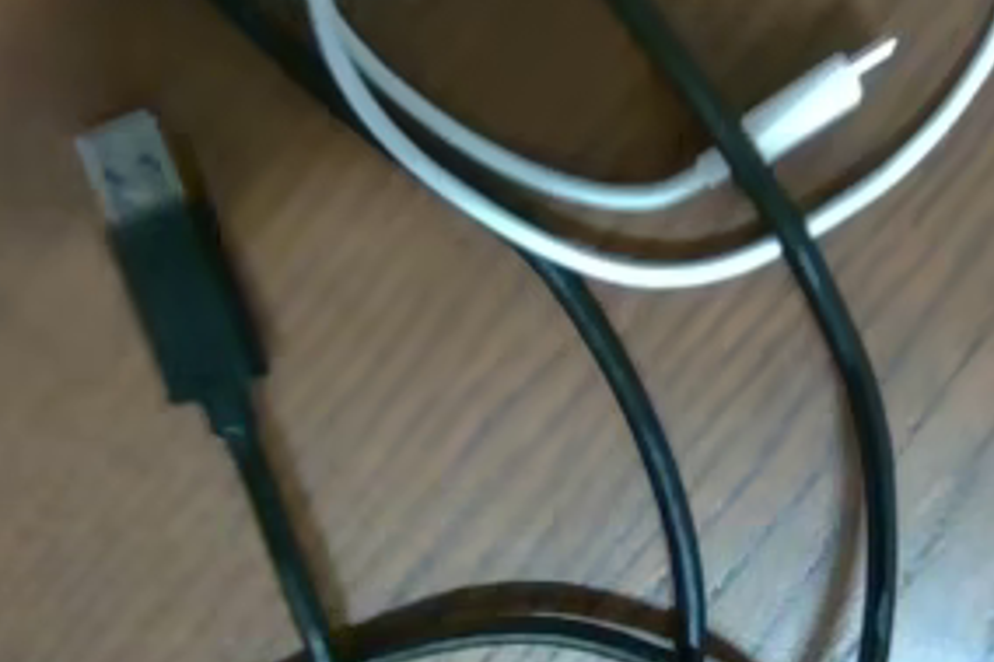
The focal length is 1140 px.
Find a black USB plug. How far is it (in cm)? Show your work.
Position in the image: (162, 229)
Opposite edges: (120, 117), (230, 412)
Span in pixels = √((230 - 120)² + (412 - 117)²) = 315 px
Physical span ≈ 4.3 cm
Depth = focal length × physical span / span in pixels = 1140 × 4.3 / 315 = 15.6 cm
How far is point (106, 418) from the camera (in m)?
0.167
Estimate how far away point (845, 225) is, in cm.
16.7
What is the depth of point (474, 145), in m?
0.159
